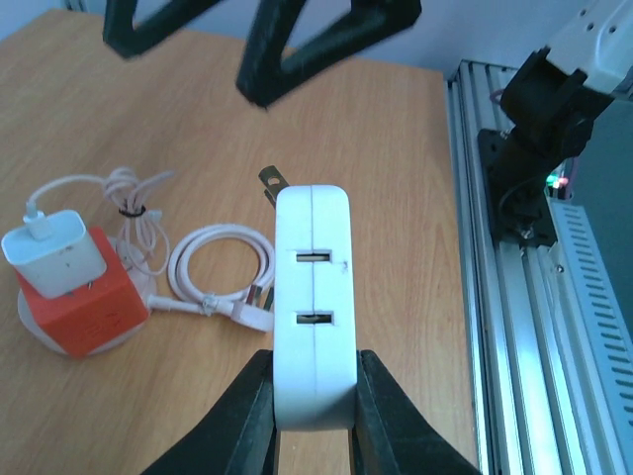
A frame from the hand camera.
Input: Please estimate how far the red cube near (87, 318) lies from the white plug near (314, 298).
Output: ~23.9 cm
Input: The surface at (587, 319) to the surface at (301, 335), how far?
Output: ~40.0 cm
Input: How far back from the lens is the red cube near (87, 318)?
Output: ~25.8 cm
